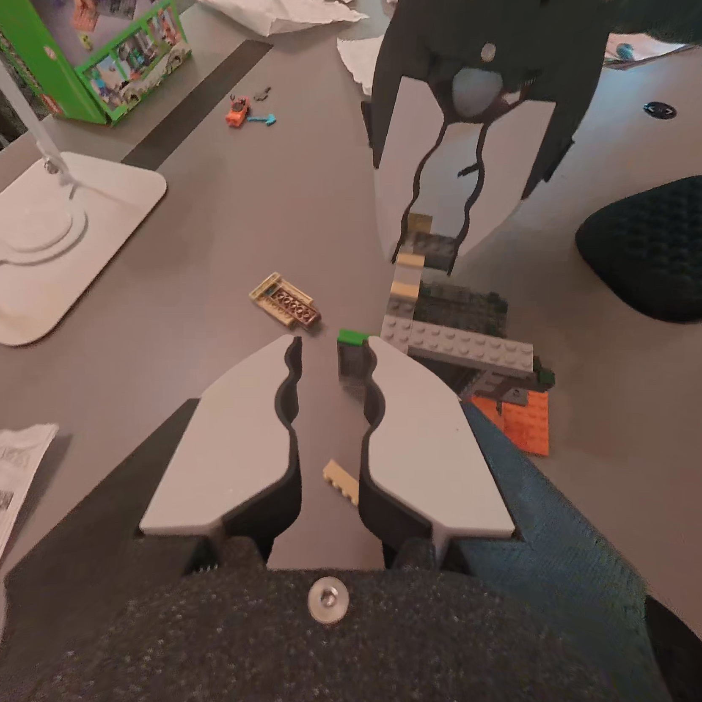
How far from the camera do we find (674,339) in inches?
11.34

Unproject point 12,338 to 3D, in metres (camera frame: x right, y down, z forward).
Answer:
(-0.284, -0.010, 0.272)

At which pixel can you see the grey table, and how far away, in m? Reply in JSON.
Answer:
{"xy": [236, 231], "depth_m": 0.338}

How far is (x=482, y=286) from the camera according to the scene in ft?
1.020

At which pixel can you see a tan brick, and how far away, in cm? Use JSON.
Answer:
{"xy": [342, 482], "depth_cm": 22.7}

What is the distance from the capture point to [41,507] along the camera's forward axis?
0.216 m

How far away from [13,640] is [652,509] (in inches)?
12.24

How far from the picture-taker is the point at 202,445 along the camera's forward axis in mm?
76

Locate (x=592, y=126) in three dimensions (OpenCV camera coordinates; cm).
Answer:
(27.6, -25.6, 41.9)

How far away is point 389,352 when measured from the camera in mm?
116

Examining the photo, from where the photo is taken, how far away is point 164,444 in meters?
0.075

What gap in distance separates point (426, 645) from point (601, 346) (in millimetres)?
309

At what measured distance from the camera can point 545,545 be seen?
0.199 feet

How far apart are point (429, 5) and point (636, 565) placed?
1.044 feet

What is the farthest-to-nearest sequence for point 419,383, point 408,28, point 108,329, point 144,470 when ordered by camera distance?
point 108,329 → point 408,28 → point 419,383 → point 144,470

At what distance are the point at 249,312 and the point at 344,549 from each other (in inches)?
7.83

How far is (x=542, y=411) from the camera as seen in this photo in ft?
0.823

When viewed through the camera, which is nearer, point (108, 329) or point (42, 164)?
point (108, 329)

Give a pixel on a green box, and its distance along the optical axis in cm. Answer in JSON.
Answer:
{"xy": [95, 38], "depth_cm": 37.3}

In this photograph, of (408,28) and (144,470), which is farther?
(408,28)

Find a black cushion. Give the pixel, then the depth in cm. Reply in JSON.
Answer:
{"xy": [667, 244], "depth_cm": 30.9}
